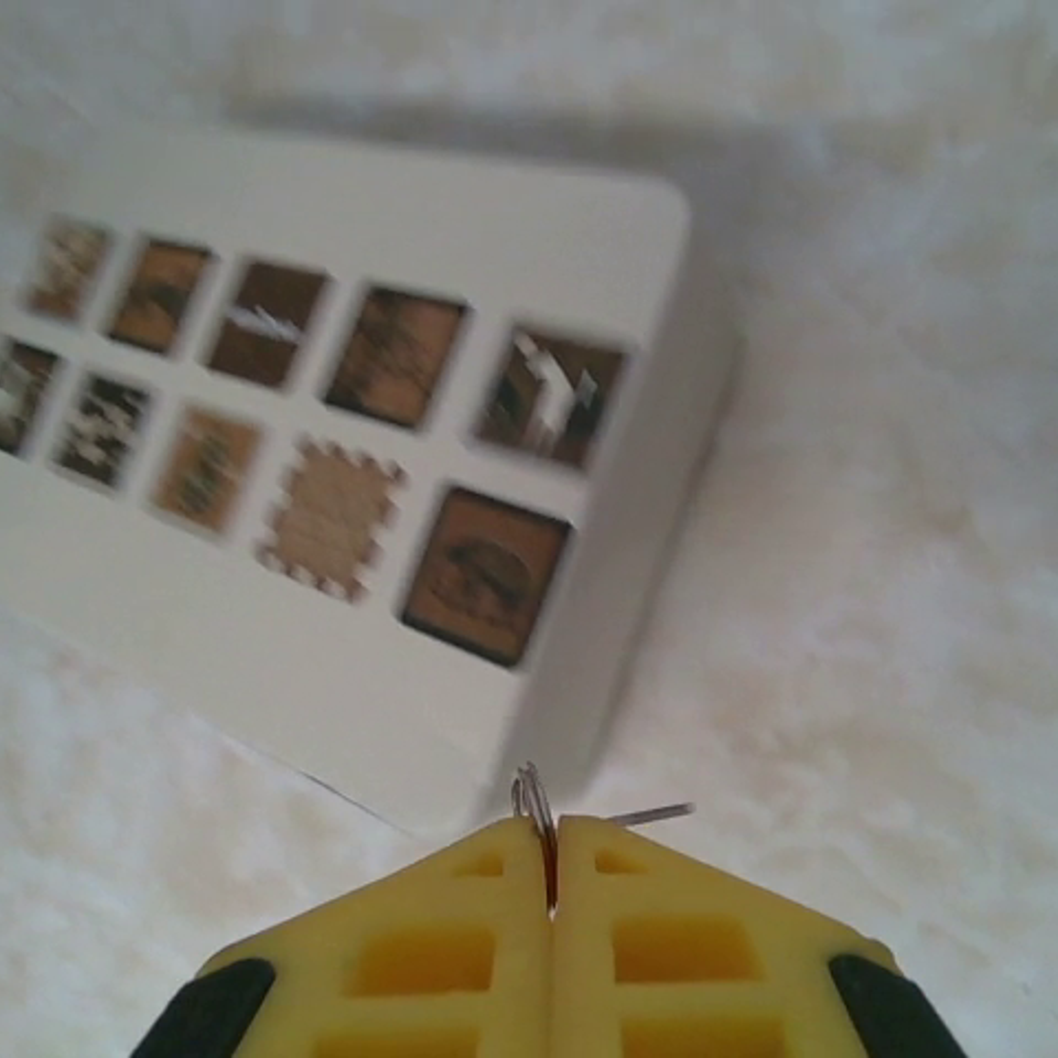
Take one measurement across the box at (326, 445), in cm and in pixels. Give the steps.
Physical span ≈ 17.5 cm
Edge pixels: (224, 730), (431, 154)
Apparent span = √((431 - 224)² + (730 - 154)²) = 612 px
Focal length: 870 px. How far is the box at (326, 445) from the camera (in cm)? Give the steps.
Depth = focal length · physical span / apparent span = 870 · 17.5 / 612 = 24.9 cm
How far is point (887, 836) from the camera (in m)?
0.246
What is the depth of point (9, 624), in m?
0.404
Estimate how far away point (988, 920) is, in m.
0.232
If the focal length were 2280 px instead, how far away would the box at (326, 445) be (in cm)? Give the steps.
Depth = focal length · physical span / apparent span = 2280 · 17.5 / 612 = 65.2 cm
